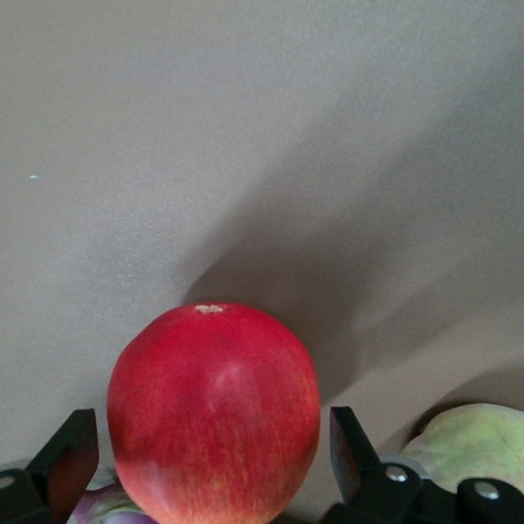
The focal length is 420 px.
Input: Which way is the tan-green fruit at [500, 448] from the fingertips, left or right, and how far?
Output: To line the gripper up with the tan-green fruit at [500, 448], it needs to move 104mm to the right.
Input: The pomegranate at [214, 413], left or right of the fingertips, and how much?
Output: The sideways correction needed to align the end effector with the pomegranate at [214, 413] is 3mm to the right.
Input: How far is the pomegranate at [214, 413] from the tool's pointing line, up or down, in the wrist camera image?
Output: Measured in the wrist cam image, the pomegranate at [214, 413]'s vertical distance from the end effector's aim line is 22mm up.
